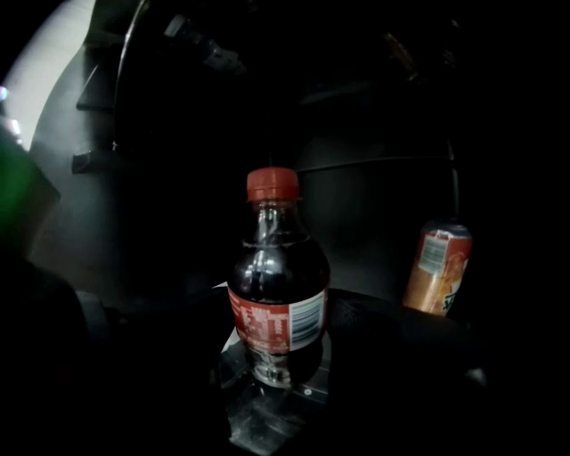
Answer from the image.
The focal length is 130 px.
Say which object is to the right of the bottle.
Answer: An orange and red can is to the right of the bottle.
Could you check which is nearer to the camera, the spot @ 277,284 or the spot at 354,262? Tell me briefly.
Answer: Closer: the spot @ 277,284
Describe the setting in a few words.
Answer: A dark, dimly lit space
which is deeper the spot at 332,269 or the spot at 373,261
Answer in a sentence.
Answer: It's the spot at 332,269.
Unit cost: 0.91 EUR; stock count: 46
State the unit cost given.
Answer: 0.91 EUR
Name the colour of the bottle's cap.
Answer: The bottle's cap is red.
